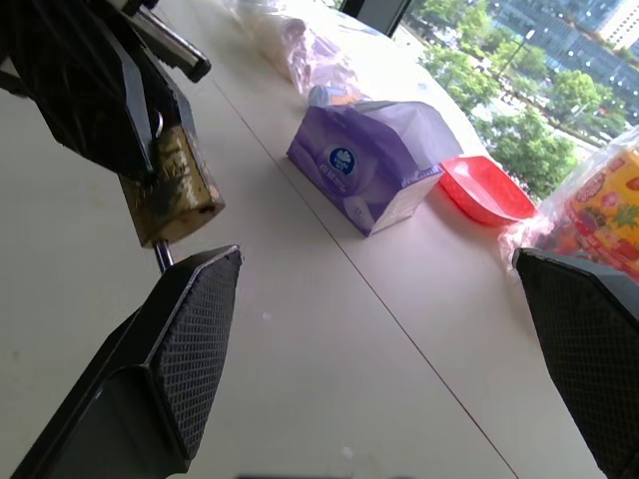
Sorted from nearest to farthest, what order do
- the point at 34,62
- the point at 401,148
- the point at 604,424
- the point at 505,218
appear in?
the point at 604,424 → the point at 34,62 → the point at 401,148 → the point at 505,218

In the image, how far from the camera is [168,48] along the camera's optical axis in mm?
151

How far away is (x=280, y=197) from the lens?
377 millimetres

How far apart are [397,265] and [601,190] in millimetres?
230

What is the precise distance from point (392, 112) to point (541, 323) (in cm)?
31.8

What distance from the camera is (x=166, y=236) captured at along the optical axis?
0.367 ft

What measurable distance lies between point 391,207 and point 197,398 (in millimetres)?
322

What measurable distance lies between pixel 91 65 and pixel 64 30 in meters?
0.011

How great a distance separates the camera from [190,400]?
0.068m

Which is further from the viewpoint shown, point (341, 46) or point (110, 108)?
point (341, 46)

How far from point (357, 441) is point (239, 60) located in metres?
0.503

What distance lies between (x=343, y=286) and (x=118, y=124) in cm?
25.0

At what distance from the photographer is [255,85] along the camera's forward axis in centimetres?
51.6

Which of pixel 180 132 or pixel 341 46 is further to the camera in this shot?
pixel 341 46

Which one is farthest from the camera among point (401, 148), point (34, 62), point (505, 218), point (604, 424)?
point (505, 218)

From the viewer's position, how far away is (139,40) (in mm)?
132

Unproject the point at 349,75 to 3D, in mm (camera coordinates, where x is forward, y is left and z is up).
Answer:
(526, -46, 219)

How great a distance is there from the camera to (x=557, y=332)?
0.266 feet

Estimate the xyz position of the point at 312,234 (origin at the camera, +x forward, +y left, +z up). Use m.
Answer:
(0.360, 0.003, 0.004)

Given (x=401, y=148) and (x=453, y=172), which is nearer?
(x=401, y=148)

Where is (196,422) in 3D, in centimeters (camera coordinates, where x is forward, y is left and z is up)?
(7.0, 2.1, -3.3)

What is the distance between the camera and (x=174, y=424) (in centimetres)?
6.3

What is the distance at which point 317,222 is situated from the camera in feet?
1.240
